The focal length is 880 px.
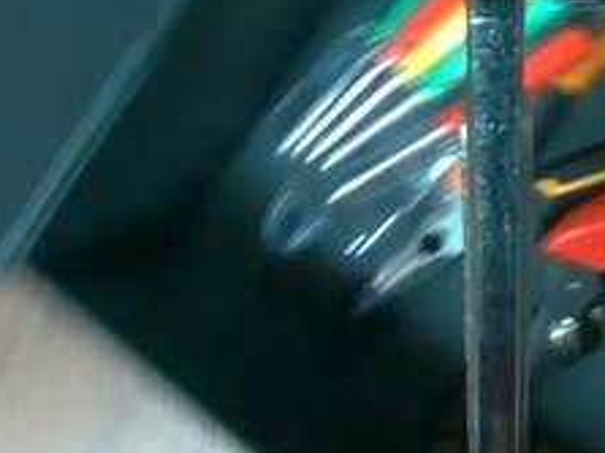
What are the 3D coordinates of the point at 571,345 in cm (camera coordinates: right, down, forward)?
(8.7, 3.9, 27.8)

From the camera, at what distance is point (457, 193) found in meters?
0.288

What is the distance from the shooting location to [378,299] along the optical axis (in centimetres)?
30.8

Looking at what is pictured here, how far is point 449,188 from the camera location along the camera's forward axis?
289mm

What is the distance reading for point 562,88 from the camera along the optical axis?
27.6cm

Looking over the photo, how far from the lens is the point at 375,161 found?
0.303 meters

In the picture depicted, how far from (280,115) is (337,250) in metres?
0.053

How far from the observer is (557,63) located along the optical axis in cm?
26.0

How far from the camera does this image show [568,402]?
0.290 m

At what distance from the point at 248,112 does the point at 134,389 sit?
11.2 centimetres

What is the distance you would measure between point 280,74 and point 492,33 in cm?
25.4

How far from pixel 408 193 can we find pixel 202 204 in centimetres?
7.9

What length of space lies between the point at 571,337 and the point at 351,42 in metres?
0.127

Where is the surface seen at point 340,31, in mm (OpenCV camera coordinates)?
(14, -69, 315)

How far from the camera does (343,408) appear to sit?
30.9 centimetres

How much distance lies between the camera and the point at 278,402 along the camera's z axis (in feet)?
0.930

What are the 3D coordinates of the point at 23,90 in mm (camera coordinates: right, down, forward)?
(-81, -41, 285)

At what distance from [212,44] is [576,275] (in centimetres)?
13.2
